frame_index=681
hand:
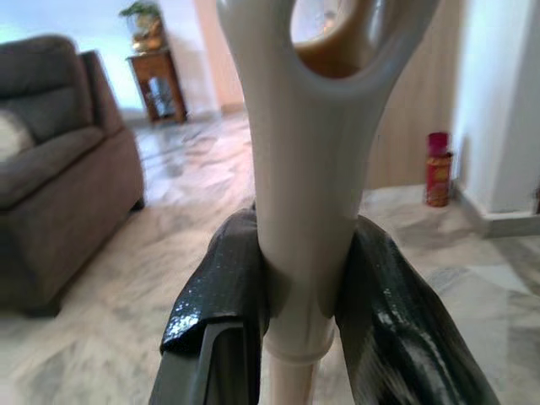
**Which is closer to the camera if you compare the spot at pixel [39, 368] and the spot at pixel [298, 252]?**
the spot at pixel [298, 252]

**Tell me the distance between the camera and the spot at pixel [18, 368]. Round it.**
108 cm

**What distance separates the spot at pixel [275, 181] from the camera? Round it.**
6 cm

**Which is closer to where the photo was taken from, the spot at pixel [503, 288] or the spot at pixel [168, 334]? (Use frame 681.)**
the spot at pixel [168, 334]

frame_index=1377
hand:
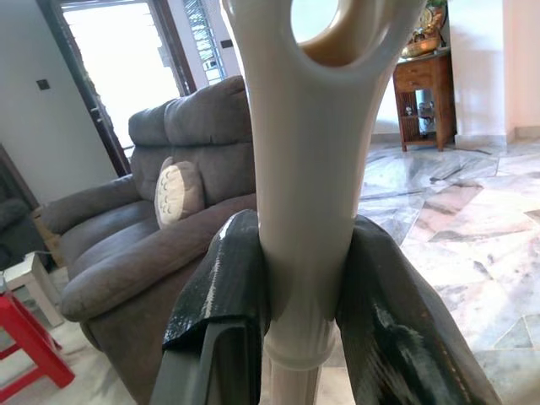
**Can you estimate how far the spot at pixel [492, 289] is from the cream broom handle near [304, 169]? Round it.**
133 cm

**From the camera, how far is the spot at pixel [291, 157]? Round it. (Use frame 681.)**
6 cm

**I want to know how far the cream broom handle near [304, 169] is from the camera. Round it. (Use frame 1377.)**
6 cm

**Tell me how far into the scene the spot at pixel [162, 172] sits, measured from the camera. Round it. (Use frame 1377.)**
125 cm

